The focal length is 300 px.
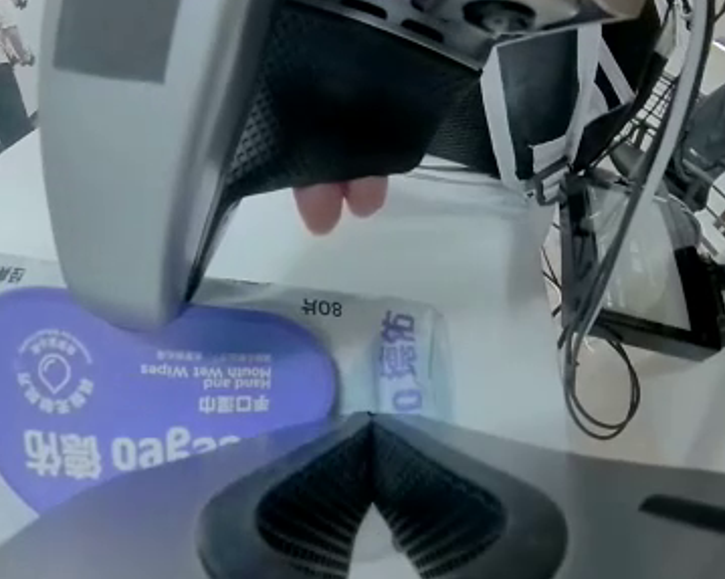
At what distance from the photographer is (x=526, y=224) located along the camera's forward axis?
0.210 metres

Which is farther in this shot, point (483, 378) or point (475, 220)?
point (475, 220)

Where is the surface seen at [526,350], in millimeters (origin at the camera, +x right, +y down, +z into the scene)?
(84, 32, 145)

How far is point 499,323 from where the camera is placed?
15.5 cm

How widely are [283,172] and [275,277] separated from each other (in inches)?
2.77

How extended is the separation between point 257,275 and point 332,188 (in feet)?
0.240

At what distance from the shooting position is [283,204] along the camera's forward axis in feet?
0.645

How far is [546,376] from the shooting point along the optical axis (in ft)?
0.444

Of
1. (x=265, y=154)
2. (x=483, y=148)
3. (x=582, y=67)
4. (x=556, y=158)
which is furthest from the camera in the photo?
(x=483, y=148)

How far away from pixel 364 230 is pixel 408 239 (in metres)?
0.029

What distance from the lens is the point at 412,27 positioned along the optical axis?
0.081 meters

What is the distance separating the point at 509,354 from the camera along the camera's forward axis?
143 millimetres

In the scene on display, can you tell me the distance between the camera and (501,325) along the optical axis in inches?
6.06

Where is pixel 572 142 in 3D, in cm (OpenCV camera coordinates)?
(14.1, -9.7, 16.5)

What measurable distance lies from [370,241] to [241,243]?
3.07 inches

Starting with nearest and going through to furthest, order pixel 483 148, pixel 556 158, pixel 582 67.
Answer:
pixel 582 67 → pixel 556 158 → pixel 483 148

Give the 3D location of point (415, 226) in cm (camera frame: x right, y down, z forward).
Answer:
(3.5, -4.1, 19.7)

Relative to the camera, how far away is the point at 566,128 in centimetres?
16.0

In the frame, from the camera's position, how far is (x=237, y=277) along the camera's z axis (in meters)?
0.159

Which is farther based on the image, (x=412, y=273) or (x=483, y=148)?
(x=483, y=148)

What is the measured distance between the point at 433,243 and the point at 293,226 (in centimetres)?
8.9

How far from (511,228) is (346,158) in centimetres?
15.3

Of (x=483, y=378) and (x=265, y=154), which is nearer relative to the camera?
(x=265, y=154)
